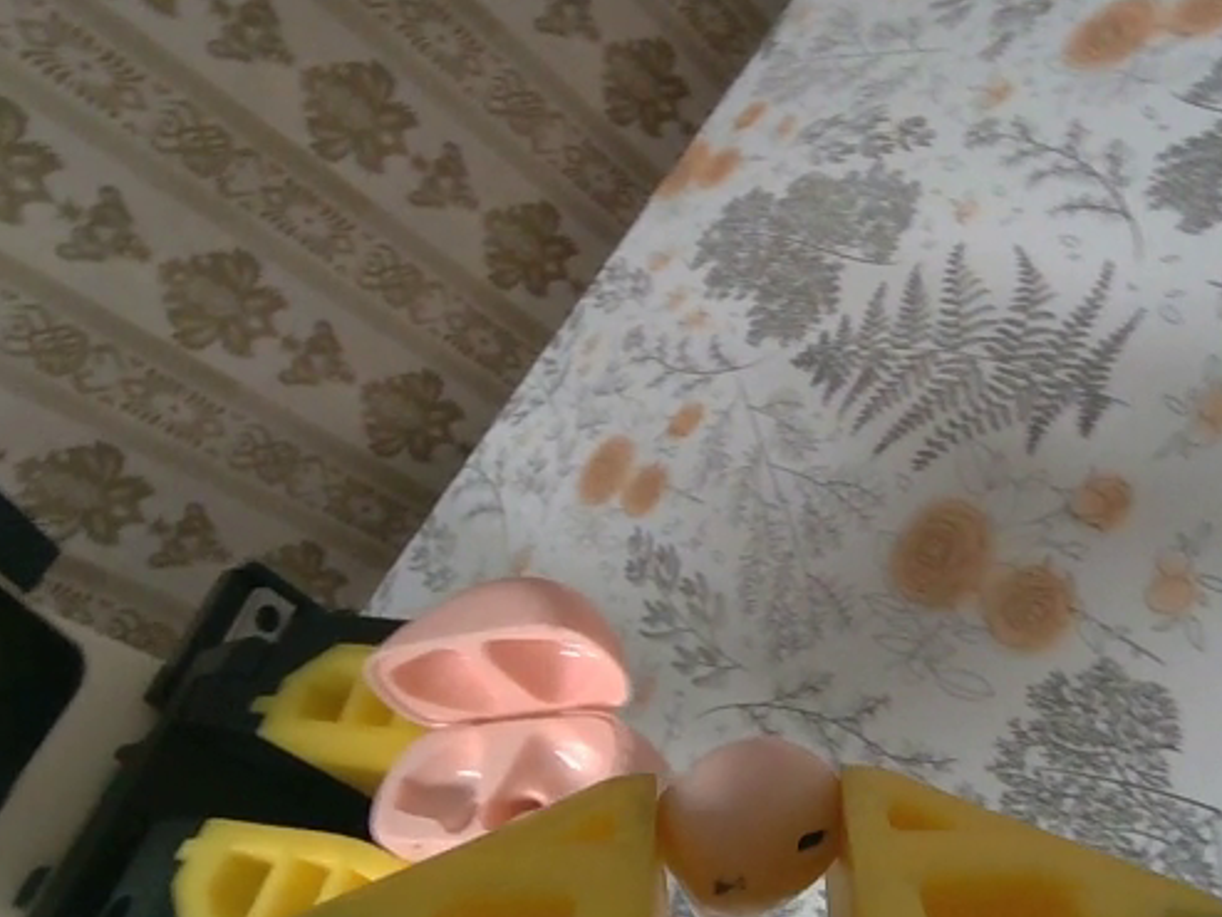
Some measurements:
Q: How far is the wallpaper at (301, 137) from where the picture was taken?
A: I'd estimate 58.2 cm.
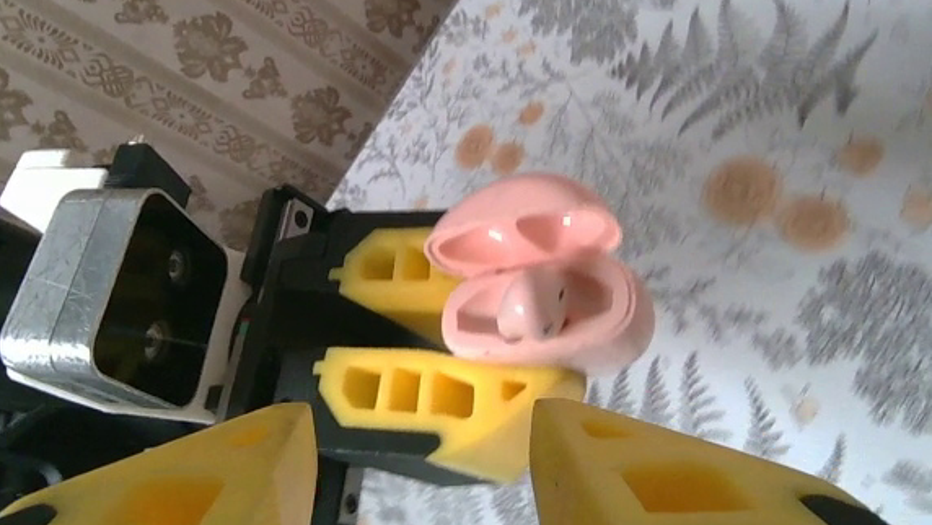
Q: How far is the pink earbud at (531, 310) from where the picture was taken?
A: I'd estimate 14.0 cm.
